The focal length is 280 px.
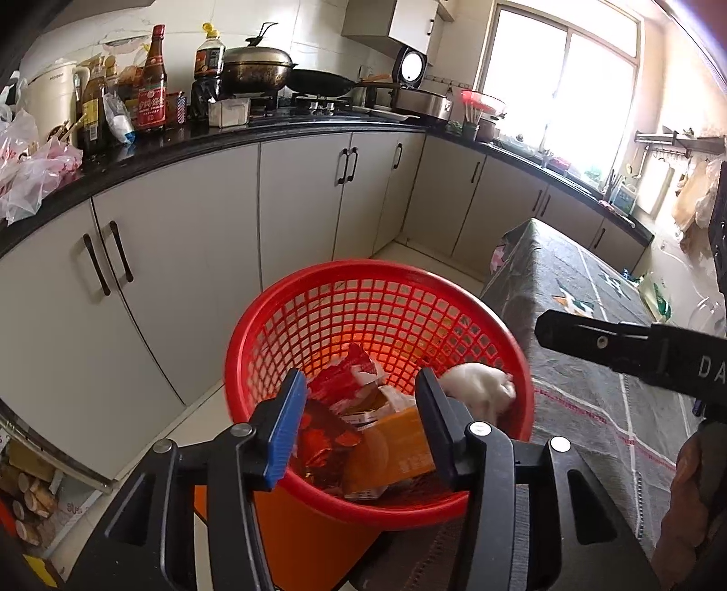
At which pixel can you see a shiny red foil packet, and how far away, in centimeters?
(323, 437), 15.9 centimeters

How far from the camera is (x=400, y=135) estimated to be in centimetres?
109.0

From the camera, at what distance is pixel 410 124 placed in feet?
3.74

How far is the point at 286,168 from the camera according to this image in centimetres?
65.0

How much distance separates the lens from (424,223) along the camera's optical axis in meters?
1.64

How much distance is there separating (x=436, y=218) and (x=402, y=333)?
1.46 meters

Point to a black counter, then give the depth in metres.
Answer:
[227, 137], 0.443 metres

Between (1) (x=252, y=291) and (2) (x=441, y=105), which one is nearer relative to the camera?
(1) (x=252, y=291)

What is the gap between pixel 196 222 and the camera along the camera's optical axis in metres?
0.50

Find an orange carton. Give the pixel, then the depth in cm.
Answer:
[400,450], 16.9 cm

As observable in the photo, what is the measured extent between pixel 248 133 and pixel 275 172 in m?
0.15

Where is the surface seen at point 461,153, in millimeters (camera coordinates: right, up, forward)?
(546, 811, 1297)

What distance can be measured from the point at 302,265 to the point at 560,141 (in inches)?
74.43

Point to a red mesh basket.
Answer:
[377,318]

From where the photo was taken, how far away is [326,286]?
9.28 inches

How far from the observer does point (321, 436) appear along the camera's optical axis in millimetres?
159

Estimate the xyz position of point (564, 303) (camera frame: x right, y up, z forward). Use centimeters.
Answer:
(24.7, -0.1, 27.4)

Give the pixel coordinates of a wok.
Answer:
(257,68)

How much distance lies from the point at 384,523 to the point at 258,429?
7.3 cm

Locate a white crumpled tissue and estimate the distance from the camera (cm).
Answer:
(477, 387), 16.0 cm

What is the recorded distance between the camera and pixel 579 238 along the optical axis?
113.7 centimetres

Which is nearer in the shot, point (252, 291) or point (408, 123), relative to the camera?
point (252, 291)

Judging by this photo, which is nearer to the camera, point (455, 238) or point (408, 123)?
point (408, 123)
